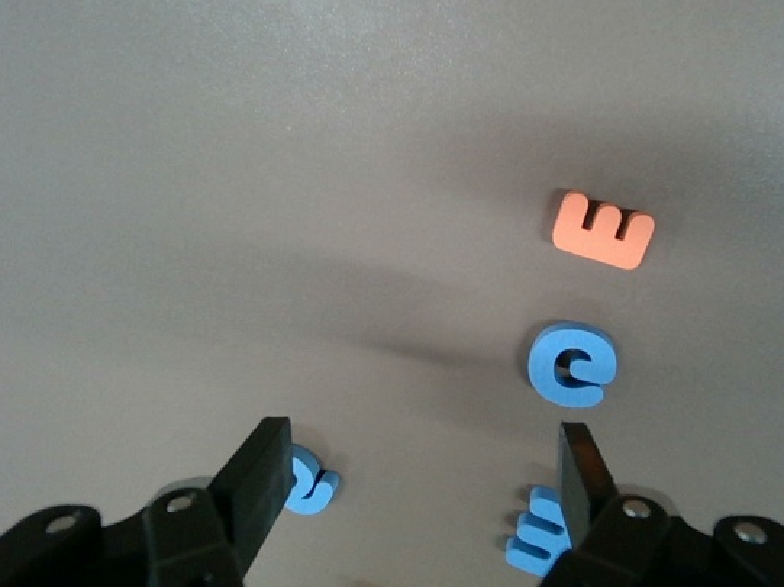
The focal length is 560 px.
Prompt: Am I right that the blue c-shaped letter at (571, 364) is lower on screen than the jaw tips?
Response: no

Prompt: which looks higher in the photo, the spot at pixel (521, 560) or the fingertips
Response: the fingertips

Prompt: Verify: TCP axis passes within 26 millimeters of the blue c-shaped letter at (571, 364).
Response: no

